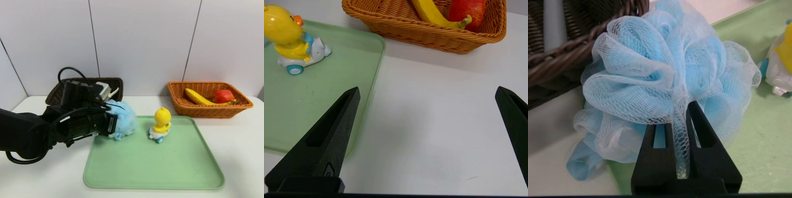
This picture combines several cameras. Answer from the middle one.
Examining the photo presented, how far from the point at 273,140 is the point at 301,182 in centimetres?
30.3

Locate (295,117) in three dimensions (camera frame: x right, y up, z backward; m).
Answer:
(-0.172, -0.032, -0.323)

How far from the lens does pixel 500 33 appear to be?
0.287 m

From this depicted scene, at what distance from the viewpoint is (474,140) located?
302 mm

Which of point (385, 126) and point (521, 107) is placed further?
point (385, 126)

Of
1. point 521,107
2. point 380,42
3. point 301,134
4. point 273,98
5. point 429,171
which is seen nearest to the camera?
point 521,107

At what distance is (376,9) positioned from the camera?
41.2 centimetres

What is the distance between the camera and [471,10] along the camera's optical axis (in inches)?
12.39

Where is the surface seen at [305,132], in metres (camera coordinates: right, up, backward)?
(-0.151, -0.056, -0.311)

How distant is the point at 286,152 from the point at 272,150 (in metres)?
0.021

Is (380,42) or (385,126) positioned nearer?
(385,126)

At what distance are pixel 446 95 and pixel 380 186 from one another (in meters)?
0.197

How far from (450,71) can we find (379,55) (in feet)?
0.498

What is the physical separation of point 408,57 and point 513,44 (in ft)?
0.817

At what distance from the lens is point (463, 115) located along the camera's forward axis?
12.63 inches

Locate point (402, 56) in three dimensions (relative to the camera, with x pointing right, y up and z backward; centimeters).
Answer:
(1.4, 8.9, -37.4)

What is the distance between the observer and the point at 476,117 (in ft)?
1.046

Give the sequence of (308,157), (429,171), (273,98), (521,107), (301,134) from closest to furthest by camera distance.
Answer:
(308,157) < (521,107) < (429,171) < (301,134) < (273,98)

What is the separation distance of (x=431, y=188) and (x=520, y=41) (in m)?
0.383

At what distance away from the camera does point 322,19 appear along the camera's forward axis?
0.414 meters

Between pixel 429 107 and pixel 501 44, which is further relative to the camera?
pixel 501 44

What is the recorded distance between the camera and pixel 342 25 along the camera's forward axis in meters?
0.406

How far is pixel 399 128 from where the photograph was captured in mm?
313
